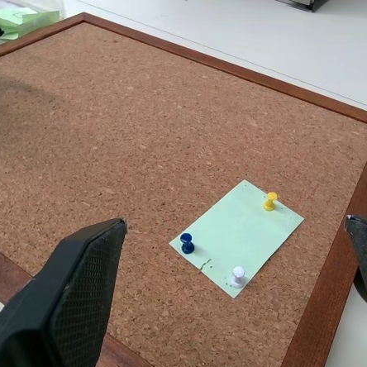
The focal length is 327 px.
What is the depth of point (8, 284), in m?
0.171
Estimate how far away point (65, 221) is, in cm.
20.0
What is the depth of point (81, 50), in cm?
34.3
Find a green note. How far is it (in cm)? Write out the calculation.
Position in the image: (239, 235)
Edges: (210, 208), (267, 259)
Size in pixels = √((267 − 210)² + (259 − 208)²) = 76 px
Real size ≈ 4.9 cm
Depth = focal length × real size / size in pixels = 327 × 4.9 / 76 = 21.1 cm
